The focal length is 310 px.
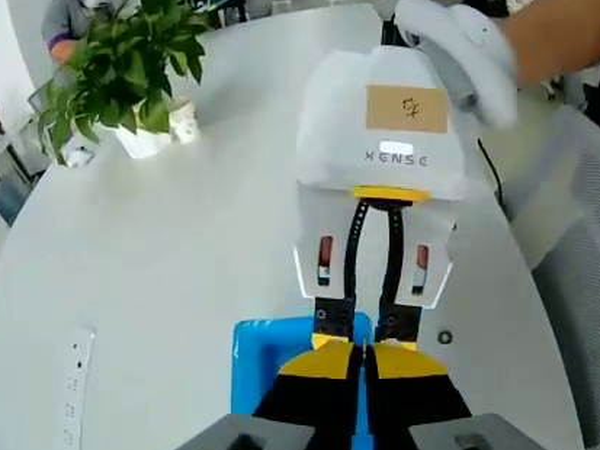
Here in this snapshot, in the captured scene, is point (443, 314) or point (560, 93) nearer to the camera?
point (443, 314)

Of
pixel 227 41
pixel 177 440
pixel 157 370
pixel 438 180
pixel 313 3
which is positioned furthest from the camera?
pixel 313 3

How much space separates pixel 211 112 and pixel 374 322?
0.594 meters

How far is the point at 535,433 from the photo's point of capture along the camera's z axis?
17.1 centimetres

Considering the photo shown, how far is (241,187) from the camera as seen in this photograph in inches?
18.36

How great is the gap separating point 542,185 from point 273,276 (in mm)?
353

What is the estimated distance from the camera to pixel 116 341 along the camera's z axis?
334 millimetres

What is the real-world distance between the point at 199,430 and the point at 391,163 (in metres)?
0.314

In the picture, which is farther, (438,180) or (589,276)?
(589,276)

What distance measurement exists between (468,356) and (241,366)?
211mm

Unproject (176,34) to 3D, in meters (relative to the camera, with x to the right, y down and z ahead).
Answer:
(-0.238, -0.327, 0.438)

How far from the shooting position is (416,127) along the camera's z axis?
85 mm

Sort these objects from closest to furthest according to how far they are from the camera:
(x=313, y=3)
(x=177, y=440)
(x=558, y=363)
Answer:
(x=558, y=363) < (x=177, y=440) < (x=313, y=3)

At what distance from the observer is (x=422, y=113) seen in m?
0.084

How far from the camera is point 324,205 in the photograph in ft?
0.517

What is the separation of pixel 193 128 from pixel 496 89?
60.5 cm

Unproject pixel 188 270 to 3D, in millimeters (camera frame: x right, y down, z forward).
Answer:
(-149, 60, 384)

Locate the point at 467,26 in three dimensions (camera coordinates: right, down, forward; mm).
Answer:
(54, -69, 77)

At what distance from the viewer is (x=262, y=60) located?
2.800ft

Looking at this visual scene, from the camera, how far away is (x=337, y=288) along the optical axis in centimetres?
16.0

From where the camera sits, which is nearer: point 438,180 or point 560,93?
point 438,180

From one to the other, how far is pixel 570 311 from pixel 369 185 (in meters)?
0.326

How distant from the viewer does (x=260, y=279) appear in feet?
1.161
